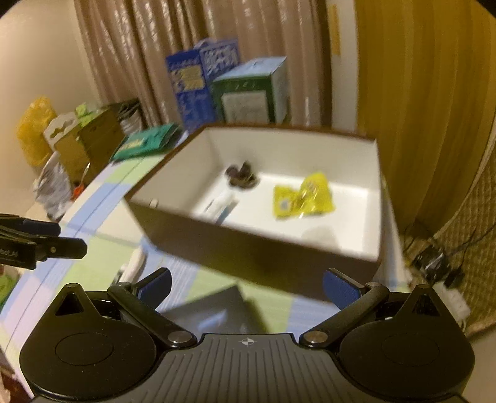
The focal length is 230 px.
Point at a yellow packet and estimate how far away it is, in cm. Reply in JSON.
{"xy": [314, 199], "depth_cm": 38.8}
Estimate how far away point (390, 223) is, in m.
0.347
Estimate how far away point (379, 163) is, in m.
0.285
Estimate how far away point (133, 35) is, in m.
1.109
